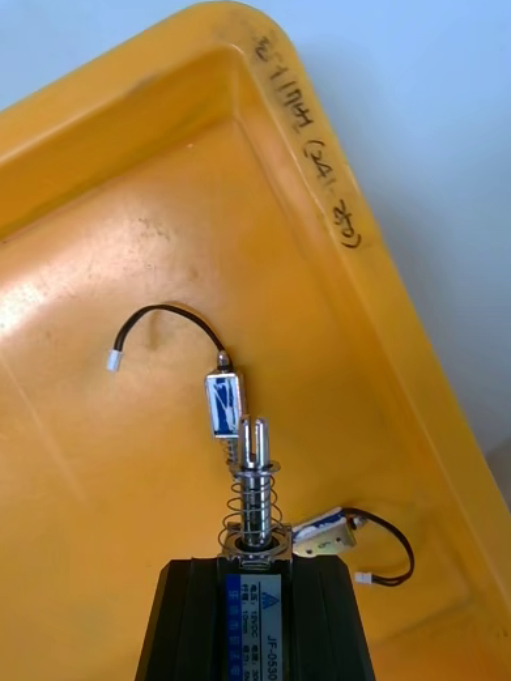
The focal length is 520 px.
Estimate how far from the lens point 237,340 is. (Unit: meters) Estimated at 0.244 m.
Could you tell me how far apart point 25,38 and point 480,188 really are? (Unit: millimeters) Estimated: 217 mm.
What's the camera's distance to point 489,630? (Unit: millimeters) I'd estimate 247 mm.
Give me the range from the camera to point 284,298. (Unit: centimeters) 24.1 cm.
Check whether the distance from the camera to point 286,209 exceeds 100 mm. yes
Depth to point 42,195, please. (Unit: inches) 8.3 in, roughly.
